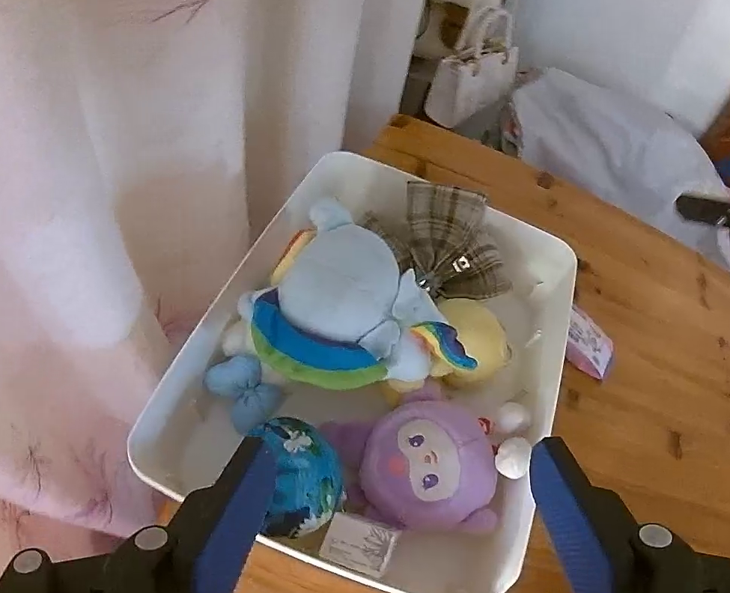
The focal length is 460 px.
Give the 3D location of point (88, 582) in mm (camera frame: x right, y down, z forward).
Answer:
(-63, 61, 72)

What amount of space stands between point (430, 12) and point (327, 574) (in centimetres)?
85.2

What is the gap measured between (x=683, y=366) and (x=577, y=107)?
569 millimetres

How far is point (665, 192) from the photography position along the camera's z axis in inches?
28.22

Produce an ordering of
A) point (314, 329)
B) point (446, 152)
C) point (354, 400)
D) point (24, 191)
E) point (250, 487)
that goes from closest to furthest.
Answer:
1. point (250, 487)
2. point (24, 191)
3. point (314, 329)
4. point (354, 400)
5. point (446, 152)

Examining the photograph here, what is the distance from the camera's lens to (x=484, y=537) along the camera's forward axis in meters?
0.272

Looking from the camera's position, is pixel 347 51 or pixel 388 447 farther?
pixel 347 51

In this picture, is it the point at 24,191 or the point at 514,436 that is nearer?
the point at 24,191

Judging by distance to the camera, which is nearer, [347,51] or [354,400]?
[354,400]

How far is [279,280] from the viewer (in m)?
0.295

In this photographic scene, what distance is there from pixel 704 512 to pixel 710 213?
335 mm

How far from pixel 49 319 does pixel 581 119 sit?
88.3cm

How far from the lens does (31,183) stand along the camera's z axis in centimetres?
17.1

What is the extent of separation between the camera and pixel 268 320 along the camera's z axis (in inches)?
10.56

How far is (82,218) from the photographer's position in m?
0.209

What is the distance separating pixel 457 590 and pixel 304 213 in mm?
314

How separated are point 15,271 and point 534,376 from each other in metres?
0.365

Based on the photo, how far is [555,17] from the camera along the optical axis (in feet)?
2.803

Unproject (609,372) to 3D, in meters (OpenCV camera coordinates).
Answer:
(0.249, 0.075, 0.415)

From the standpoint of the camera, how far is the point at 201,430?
31.9 centimetres

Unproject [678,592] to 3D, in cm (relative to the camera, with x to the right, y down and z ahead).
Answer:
(5.4, 5.2, 5.3)

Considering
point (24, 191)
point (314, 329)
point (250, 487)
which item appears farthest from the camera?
point (314, 329)

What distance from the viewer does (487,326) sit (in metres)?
0.357
